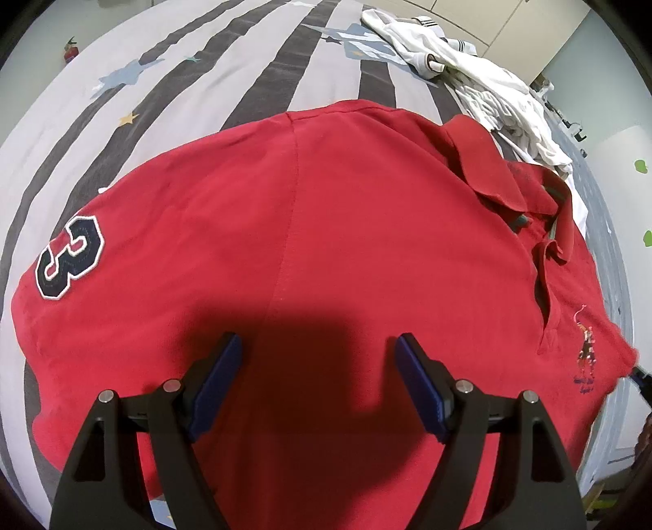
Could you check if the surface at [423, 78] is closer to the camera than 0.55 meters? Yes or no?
yes
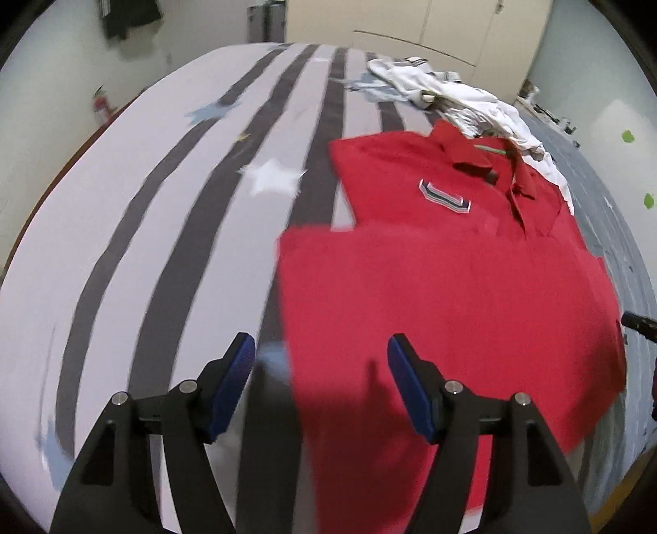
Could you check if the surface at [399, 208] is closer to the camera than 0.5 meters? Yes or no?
yes
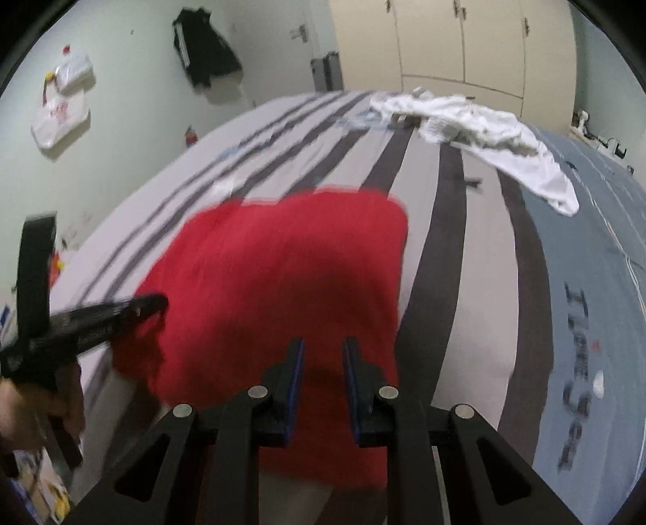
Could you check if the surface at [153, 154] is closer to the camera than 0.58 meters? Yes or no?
no
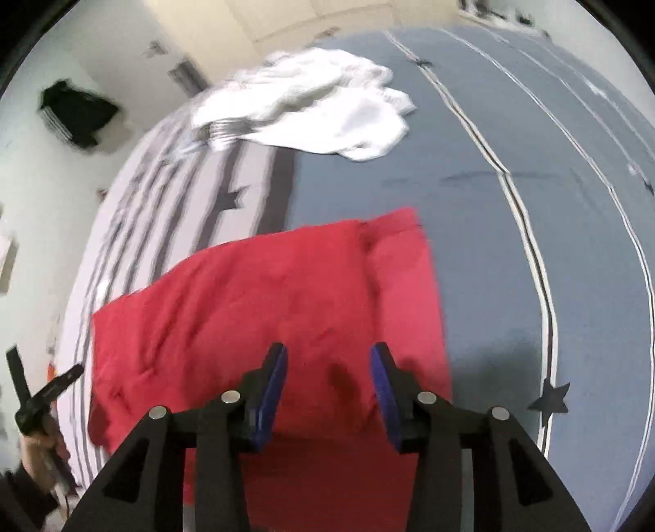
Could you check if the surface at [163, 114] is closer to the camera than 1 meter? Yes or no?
no
